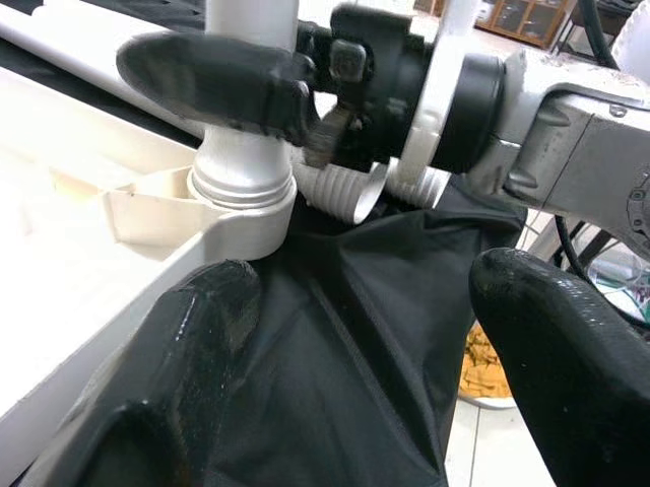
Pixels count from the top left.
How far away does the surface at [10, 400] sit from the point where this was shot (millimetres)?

97

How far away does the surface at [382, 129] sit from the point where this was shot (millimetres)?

135

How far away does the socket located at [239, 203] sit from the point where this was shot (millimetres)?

164

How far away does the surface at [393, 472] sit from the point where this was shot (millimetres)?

136

